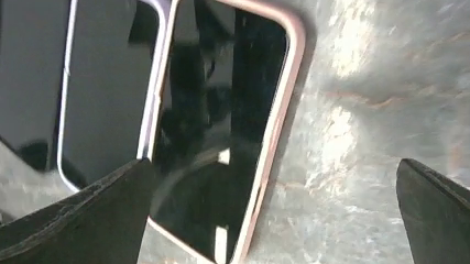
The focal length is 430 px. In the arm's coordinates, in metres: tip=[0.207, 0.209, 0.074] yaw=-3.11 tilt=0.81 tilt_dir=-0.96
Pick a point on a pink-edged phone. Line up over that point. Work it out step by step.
Pink-edged phone: pixel (220, 135)
Where the gripper would land: (342, 128)
Error right in the image: about -0.062 m
Error up in the image: about -0.009 m
Image right, in the arm's axes = (cos(yaw), sin(yaw)) = (cos(-3.11), sin(-3.11)) = (-1.000, -0.032)
Image up, in the arm's axes = (-sin(yaw), cos(yaw)) = (0.032, -1.000)
Move = error right * image right + error up * image up = -0.062 * (-1.000, -0.032) + (-0.009) * (0.032, -1.000) = (0.062, 0.011) m
Target = tip + move = (0.207, 0.209) + (0.062, 0.011) = (0.269, 0.220) m
Length of the move = sqrt(0.062^2 + 0.011^2) = 0.063 m
Lined up before the move (within 0.02 m)? 0.063 >= 0.02, so no
